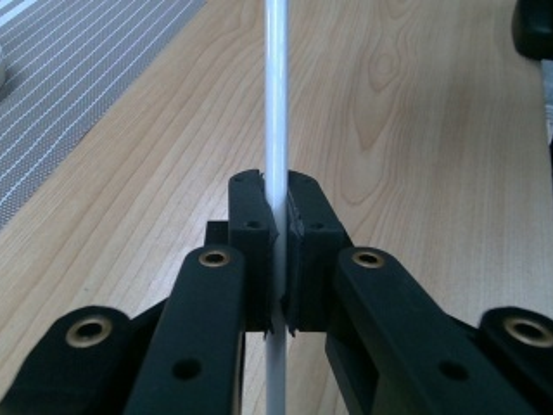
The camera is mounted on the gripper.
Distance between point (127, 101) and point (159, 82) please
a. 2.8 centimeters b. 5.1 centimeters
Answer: a
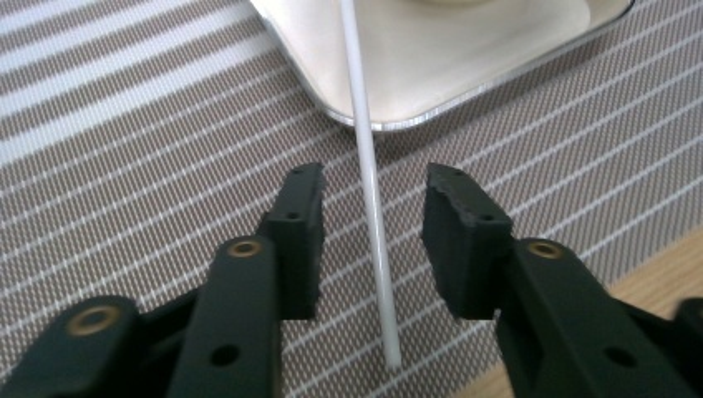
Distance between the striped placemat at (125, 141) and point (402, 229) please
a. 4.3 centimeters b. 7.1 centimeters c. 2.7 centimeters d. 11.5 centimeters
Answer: d
